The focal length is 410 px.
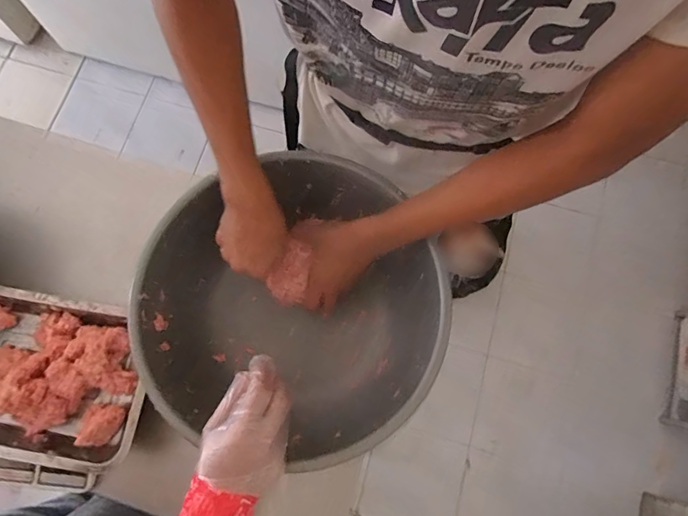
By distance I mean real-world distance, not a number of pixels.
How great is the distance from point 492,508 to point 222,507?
1.201 metres

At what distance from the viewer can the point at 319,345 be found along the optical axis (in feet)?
2.078

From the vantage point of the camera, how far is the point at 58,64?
1.670 m

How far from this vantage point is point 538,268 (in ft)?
4.733

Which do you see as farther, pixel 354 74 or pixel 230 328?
pixel 230 328

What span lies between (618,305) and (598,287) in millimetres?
91

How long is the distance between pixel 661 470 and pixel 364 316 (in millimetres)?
1309

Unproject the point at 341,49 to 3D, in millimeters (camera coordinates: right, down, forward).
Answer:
(-2, -174, 346)

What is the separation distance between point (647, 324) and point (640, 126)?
1.413 m

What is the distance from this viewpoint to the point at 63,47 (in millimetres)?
1667

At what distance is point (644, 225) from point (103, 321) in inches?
60.86

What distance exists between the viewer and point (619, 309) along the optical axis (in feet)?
4.634

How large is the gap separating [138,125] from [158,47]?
0.480 m

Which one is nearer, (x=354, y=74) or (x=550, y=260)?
(x=354, y=74)

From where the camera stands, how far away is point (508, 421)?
4.438 ft

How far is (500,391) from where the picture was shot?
1373 mm

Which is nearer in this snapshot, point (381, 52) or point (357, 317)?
point (381, 52)

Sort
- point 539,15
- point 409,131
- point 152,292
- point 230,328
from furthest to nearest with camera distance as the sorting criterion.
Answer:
point 230,328, point 152,292, point 409,131, point 539,15

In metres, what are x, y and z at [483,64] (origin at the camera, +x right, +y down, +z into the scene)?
(0.095, -0.131, 0.281)

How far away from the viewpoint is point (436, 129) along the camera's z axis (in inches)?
16.13

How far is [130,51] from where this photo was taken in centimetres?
182.3

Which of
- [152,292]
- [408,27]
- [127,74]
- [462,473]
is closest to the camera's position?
[408,27]

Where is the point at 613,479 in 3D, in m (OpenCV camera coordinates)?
(0.860, 0.709, 1.327)
